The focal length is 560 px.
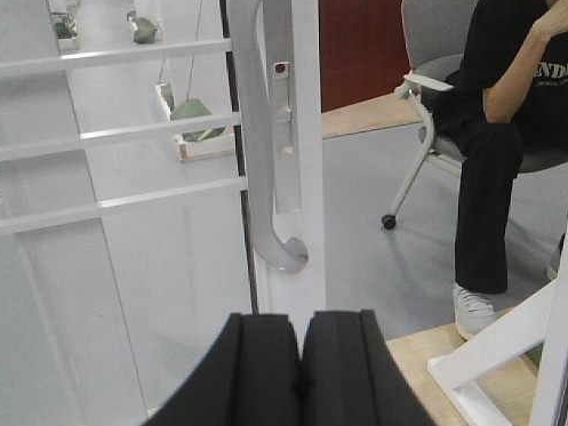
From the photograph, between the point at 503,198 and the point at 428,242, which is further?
the point at 428,242

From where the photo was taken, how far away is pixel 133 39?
474 millimetres

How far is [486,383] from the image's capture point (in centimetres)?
140.5

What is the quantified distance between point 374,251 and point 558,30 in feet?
3.148

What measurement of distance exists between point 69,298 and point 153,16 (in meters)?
0.280

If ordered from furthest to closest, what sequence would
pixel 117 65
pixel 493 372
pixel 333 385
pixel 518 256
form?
pixel 518 256 → pixel 493 372 → pixel 117 65 → pixel 333 385

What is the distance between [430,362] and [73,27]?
1242 mm

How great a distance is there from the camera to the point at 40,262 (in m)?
0.532

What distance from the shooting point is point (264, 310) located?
64.1 centimetres

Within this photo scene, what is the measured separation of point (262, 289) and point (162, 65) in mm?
251

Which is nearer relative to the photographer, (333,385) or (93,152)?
(333,385)

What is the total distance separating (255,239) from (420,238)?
63.24 inches

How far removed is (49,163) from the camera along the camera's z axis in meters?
0.500

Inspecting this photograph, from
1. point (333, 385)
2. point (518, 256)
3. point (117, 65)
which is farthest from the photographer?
point (518, 256)

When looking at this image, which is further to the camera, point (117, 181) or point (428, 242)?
point (428, 242)

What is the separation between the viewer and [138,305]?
590 mm

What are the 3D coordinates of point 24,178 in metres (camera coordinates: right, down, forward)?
(-0.224, -0.030, 0.499)

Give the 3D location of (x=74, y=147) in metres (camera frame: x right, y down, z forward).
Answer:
(-0.180, -0.056, 0.494)

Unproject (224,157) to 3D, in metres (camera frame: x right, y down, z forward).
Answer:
(-0.056, -0.053, 0.534)

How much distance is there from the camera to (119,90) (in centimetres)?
48.7

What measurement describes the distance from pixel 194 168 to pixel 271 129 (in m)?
0.106

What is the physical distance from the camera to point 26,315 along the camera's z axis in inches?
21.70

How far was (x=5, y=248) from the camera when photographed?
20.36 inches
